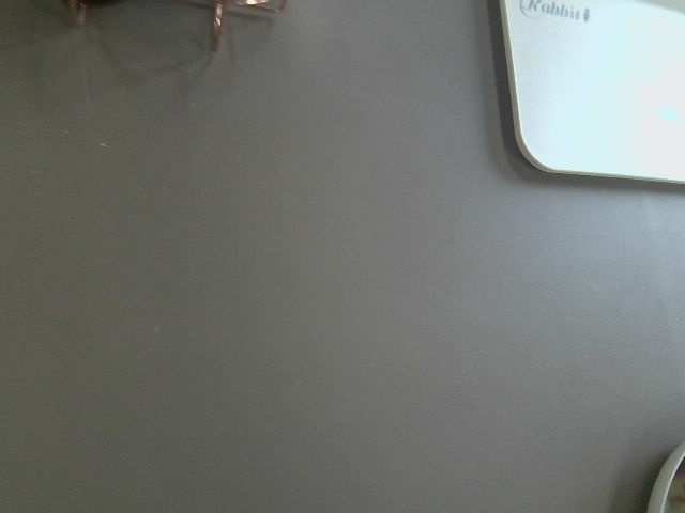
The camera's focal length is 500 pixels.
1. Relative to the camera, is point <291, 158> nearer than point <225, 414>?
A) Yes
B) No
B
2. Quick one: point <317, 347> nearer the lens than point <511, 343>?
A) No
B) Yes
B
3. I need to know: is point <676, 486> over 200 mm from the camera?
A) Yes
B) No
A
